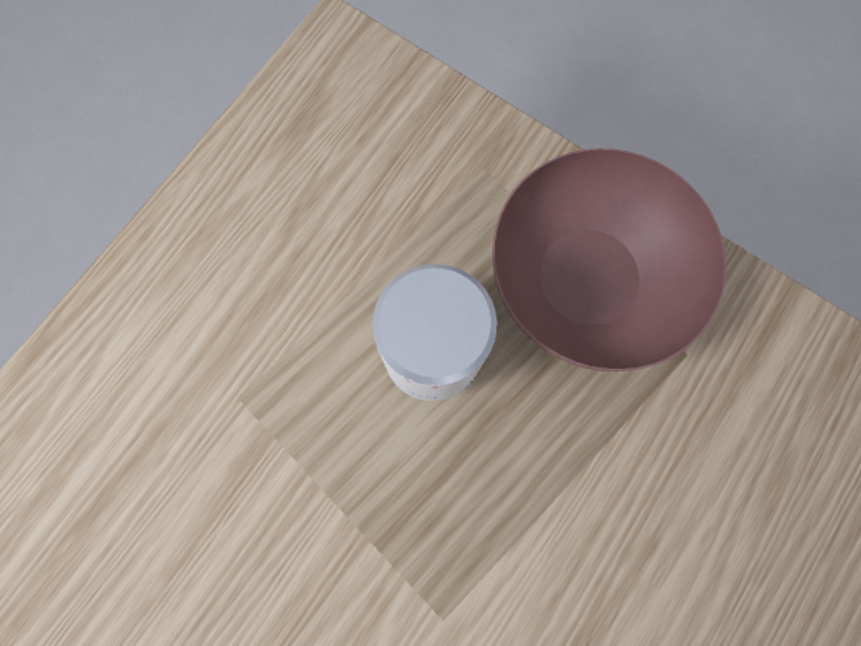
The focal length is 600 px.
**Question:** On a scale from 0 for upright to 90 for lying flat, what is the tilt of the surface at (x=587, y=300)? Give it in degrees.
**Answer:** 90

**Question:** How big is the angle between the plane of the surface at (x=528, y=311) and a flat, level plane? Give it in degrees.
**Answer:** 42

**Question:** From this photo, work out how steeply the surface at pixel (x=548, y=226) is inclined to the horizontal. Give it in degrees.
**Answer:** 34

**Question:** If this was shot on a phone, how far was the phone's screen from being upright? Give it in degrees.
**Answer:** 77

